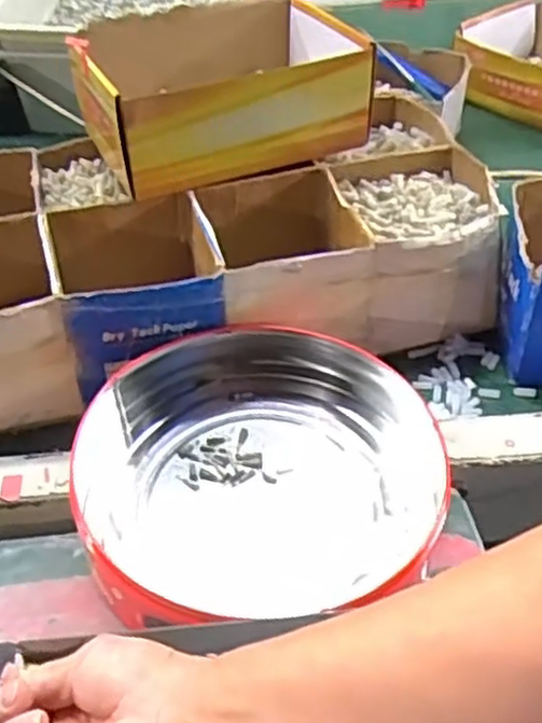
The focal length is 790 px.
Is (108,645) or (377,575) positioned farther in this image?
(377,575)

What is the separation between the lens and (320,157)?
2.363 ft

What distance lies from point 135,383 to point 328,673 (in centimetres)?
37.5

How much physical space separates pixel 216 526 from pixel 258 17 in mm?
495

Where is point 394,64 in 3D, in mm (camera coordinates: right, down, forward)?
(149, -359, 951)

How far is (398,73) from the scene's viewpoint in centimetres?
95.8

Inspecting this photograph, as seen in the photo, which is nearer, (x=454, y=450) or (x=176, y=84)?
(x=454, y=450)

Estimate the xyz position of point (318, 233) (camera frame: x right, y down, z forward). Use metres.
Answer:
(0.044, -0.119, 0.734)

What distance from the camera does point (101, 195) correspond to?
2.312 ft

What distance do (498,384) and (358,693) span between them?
41.7cm

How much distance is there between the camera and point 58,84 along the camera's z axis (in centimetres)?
99.3

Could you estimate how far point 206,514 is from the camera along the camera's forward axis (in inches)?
22.23

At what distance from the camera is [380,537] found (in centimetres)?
54.7

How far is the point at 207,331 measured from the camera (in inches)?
24.05

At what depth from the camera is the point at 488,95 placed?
3.365 ft

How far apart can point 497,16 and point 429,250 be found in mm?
611

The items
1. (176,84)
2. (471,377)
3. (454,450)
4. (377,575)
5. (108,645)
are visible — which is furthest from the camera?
(176,84)

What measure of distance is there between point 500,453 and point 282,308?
0.645ft

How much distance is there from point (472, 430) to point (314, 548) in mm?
159

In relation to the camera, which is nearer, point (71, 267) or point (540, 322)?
point (540, 322)

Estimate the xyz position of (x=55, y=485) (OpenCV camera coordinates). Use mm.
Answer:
(-160, 92, 580)

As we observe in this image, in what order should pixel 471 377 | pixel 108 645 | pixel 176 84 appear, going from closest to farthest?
pixel 108 645, pixel 471 377, pixel 176 84

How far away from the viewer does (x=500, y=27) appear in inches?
42.08
